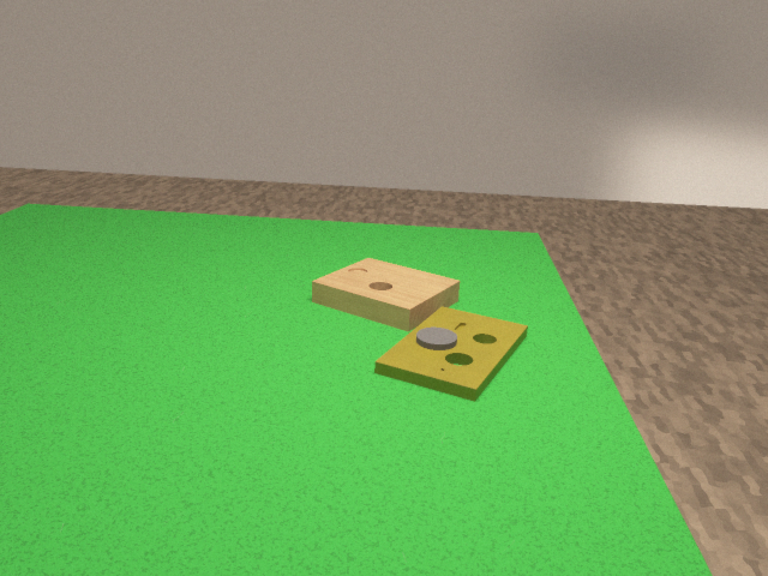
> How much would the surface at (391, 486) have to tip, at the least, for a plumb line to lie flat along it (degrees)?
90
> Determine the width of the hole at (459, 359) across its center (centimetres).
3.5
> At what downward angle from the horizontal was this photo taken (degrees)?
21
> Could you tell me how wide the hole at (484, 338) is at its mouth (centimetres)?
3.2
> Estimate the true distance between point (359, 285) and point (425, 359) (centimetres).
22.4
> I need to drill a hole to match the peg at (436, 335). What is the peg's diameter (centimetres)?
5.4
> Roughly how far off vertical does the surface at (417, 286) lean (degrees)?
90
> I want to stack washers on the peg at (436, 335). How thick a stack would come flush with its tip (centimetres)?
0.9
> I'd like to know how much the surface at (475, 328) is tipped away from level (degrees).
1
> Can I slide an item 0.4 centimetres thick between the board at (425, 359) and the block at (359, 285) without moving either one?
Yes.
